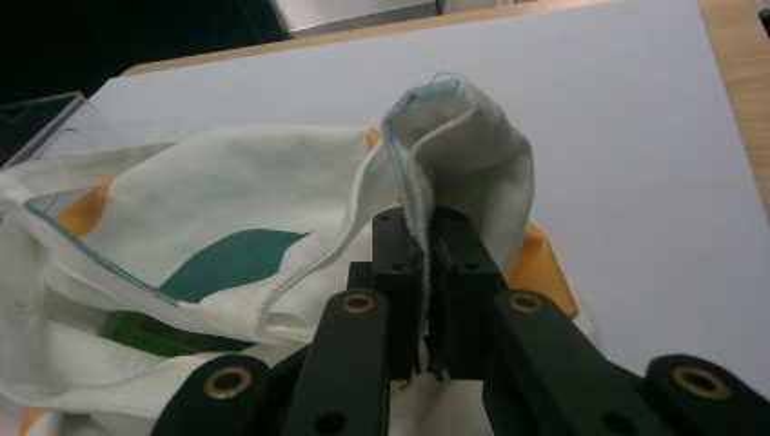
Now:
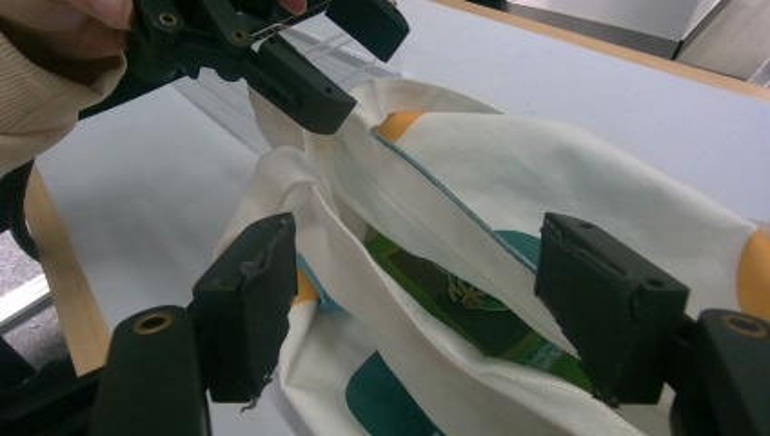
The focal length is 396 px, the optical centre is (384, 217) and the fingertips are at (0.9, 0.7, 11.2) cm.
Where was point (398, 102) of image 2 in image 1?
[94, 175]
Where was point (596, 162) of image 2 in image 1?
[254, 142]
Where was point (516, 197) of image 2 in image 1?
[222, 204]
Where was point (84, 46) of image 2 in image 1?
out of view
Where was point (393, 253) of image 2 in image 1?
[142, 321]
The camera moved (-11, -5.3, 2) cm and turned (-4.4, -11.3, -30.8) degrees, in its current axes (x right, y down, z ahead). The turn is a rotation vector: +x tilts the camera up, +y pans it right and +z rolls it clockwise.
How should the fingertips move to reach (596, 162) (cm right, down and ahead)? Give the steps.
Match in image 1: (254, 142)
Lens distortion: small
Corrected for the turn = (254, 142) rotated by (4.4, 11.3, 30.8) degrees = (394, 79)
Shift in x = 394 - 596 = -202 px
Pixels from centre = 394 - 384 = 10 px
Depth = (focal length * move right - pixels from centre * move ahead) / shift = (396 * (-11) - 10 * 2) / (-202) = (-4356 - 20) / (-202) = -4376 / (-202) = 21.7 cm
Right of the camera = (x - centre x) * depth / focal length = (596 - 384) * 21.7 / 396 = 11.6 cm
Down from the camera = (y - centre y) * depth / focal length = (162 - 217) * 21.7 / 396 = -3.0 cm
From the fingertips = (right, down, depth) - fingertips = (11.6, -3.0, 21.7) - (0.9, 0.7, 11.2) = (10.7, -3.7, 10.5) cm
Would closing now pinch that exact spot? no
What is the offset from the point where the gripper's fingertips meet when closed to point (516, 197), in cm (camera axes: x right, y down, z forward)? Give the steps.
Match in image 1: (222, 204)
Lens distortion: small
Corrected for the turn = (222, 204) rotated by (4.4, 11.3, 30.8) degrees = (338, 118)
Shift in x = 338 - 516 = -178 px
Pixels from centre = 338 - 384 = -46 px
Depth = (focal length * move right - pixels from centre * move ahead) / shift = (396 * (-11) - (-46) * 2) / (-178) = (-4356 - (-92)) / (-178) = -4264 / (-178) = 24.0 cm
Right of the camera = (x - centre x) * depth / focal length = (516 - 384) * 24.0 / 396 = 8.0 cm
Down from the camera = (y - centre y) * depth / focal length = (197 - 217) * 24.0 / 396 = -1.2 cm
From the fingertips = (right, down, depth) - fingertips = (8.0, -1.2, 24.0) - (0.9, 0.7, 11.2) = (7.1, -1.9, 12.8) cm
Would closing now pinch that exact spot? no
